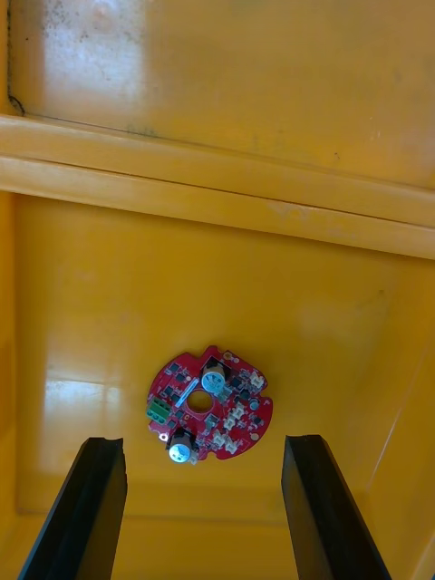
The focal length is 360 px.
Query: At what distance from the camera does the surface at (228,88) appear?
Result: Approximately 0.203 m
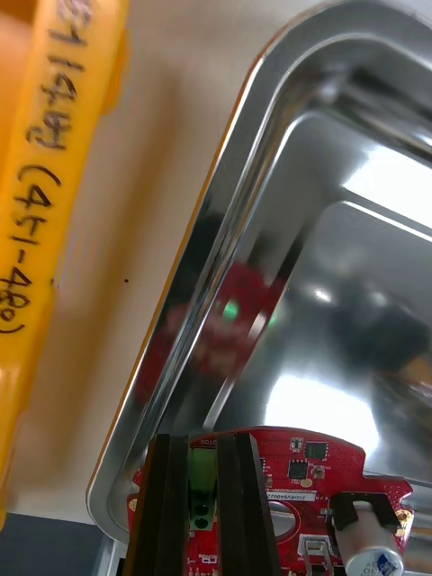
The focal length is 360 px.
Query: At what distance from the camera does the surface at (100,152) appear?
Result: Approximately 0.141 m
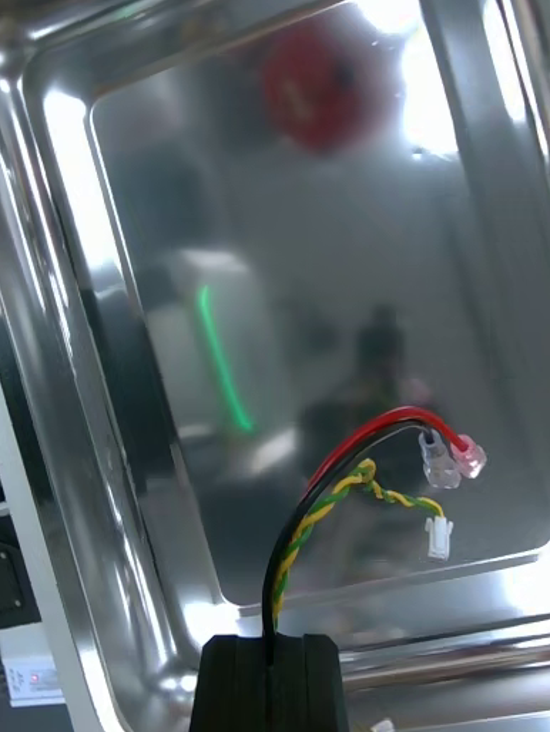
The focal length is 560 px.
Query: At what distance from the camera does the tray at (298,281) appear?
Result: Approximately 0.237 m
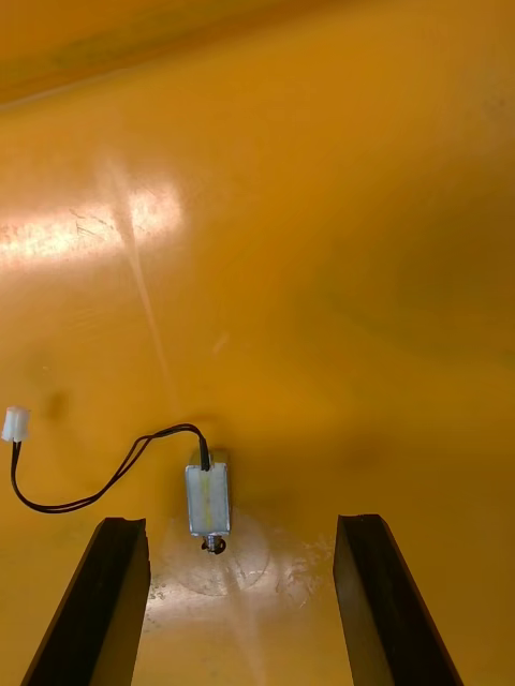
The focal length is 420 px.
Query: At what distance from the camera does the surface at (44,481) appear?
Result: Approximately 0.124 m
